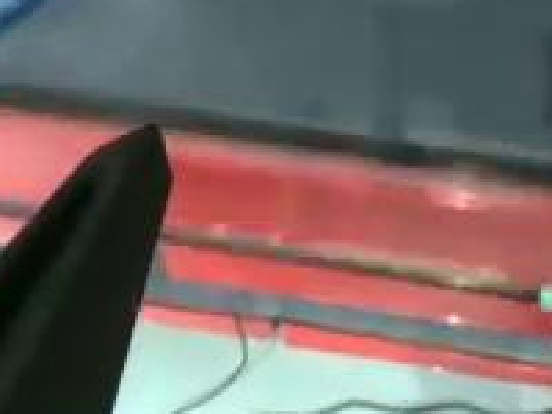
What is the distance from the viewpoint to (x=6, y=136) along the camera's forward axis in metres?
0.275

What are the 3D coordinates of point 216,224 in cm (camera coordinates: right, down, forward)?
(-1.7, 0.6, 29.0)

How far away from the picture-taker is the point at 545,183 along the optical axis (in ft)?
0.766

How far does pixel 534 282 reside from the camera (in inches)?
10.13

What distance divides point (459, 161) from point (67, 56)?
115 mm

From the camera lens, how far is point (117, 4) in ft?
0.885

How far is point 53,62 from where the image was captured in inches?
10.69

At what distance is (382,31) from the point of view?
24.7 cm

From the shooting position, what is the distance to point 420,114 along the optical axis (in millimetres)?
240

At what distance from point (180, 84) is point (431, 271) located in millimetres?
91

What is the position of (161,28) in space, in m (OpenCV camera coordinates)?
(-0.031, -0.050, 0.264)

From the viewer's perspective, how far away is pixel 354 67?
0.811ft

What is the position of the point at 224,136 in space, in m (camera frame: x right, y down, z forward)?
(-0.013, -0.019, 0.259)

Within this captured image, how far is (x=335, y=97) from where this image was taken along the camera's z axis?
0.810 ft
